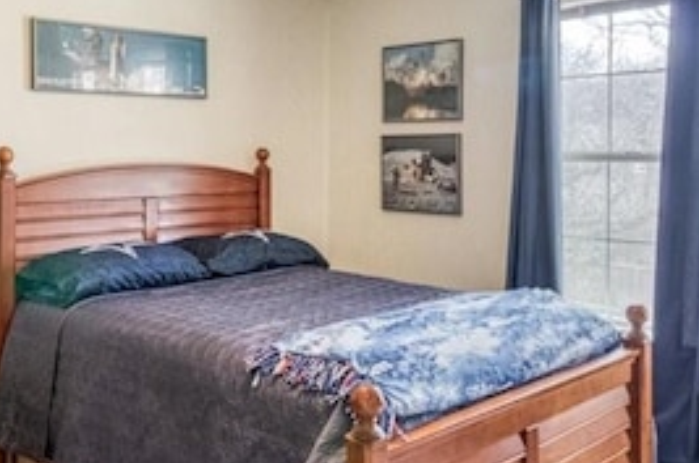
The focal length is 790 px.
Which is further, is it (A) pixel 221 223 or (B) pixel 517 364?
(A) pixel 221 223

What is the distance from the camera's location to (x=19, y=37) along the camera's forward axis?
346cm

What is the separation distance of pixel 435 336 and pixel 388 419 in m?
0.52

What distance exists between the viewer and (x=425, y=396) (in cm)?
208

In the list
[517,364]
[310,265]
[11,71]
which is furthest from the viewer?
[310,265]

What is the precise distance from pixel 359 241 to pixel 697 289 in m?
2.02

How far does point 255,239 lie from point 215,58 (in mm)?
1068

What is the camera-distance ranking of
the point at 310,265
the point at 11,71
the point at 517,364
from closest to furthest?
the point at 517,364 → the point at 11,71 → the point at 310,265

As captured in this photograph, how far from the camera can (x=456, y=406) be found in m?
2.19

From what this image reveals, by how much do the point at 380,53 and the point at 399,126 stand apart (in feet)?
1.51

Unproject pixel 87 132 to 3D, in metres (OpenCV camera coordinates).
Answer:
(-1.28, -0.49, 3.75)

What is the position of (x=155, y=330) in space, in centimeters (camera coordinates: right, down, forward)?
(-67, 33, 269)

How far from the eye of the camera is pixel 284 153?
4.71m

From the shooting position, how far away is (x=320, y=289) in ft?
11.6

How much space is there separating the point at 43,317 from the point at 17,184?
25.9 inches

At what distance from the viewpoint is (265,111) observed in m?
4.58

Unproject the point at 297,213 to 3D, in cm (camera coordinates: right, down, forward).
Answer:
(-33, -12, 483)

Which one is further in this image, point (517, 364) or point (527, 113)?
point (527, 113)

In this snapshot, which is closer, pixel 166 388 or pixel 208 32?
pixel 166 388

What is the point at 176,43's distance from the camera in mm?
4064

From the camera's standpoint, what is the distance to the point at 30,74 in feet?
11.5

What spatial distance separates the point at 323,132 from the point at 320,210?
499 mm

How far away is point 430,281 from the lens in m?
4.53
